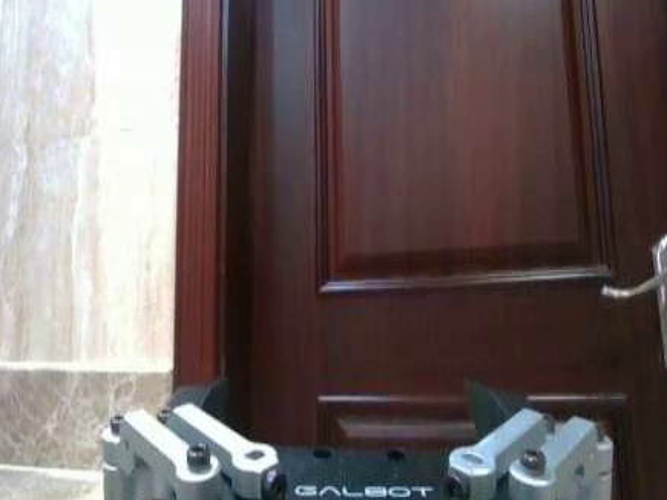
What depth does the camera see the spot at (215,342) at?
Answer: 78.5 centimeters.
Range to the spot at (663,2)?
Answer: 77.4 centimeters.
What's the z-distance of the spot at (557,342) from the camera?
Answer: 77.1 centimeters.
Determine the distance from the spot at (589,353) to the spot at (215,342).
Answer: 56.8 centimeters.
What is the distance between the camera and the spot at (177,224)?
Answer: 82.1 centimeters.
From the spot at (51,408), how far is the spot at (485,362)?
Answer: 70.9 centimeters.
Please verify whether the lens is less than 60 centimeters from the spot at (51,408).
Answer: No.
